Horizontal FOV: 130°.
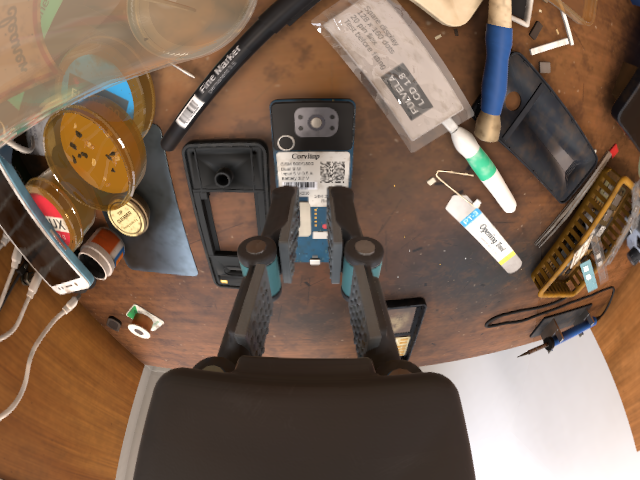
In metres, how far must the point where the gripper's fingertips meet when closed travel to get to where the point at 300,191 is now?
0.034

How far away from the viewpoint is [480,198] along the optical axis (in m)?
0.167

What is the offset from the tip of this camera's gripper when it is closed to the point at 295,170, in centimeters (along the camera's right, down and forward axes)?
(-1.0, -3.0, 1.8)

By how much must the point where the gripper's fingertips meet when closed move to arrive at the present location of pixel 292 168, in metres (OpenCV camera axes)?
(-0.012, -0.031, 0.017)

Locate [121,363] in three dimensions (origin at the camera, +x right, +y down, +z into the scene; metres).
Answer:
(-0.293, 0.182, 0.316)

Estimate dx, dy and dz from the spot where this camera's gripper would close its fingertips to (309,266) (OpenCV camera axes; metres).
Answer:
(-0.004, 0.028, 0.072)

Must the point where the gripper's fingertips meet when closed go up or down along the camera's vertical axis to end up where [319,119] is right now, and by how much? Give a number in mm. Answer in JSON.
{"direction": "up", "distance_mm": 52}

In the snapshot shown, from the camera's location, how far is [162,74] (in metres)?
0.116

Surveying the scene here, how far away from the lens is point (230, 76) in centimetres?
11.4

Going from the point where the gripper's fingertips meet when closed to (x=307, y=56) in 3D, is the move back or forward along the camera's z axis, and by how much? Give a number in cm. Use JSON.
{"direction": "back", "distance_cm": 2.0}

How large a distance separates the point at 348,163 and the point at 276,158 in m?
0.040

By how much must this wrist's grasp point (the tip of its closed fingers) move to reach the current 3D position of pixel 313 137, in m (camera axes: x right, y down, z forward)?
(0.000, -0.045, 0.003)

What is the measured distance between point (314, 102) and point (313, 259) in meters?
0.108

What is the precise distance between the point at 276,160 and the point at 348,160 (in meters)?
0.040

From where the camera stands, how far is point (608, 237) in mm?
174

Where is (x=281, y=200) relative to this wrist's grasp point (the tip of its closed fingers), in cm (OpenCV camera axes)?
(-1.4, -1.0, -0.9)

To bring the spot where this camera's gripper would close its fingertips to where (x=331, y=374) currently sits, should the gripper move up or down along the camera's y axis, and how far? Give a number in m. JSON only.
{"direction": "down", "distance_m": 0.038}

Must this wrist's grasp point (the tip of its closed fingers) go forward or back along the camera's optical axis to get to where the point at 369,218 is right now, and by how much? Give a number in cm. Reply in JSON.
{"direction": "forward", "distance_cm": 4.3}

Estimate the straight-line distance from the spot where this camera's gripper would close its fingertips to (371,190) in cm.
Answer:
5.0

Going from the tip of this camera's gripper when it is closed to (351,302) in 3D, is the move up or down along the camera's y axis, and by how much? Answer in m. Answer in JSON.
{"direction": "down", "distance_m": 0.032}
